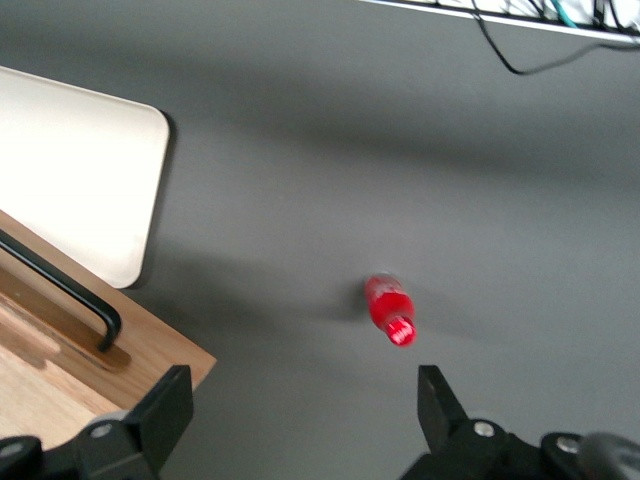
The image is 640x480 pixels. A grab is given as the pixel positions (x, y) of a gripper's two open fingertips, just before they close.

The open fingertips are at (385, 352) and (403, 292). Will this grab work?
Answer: Yes

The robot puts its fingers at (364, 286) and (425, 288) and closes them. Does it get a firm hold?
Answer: No

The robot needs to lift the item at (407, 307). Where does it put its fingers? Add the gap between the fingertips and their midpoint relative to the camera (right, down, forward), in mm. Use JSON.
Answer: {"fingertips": [[365, 317], [429, 325]], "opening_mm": 69, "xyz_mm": [77, 86, 408]}

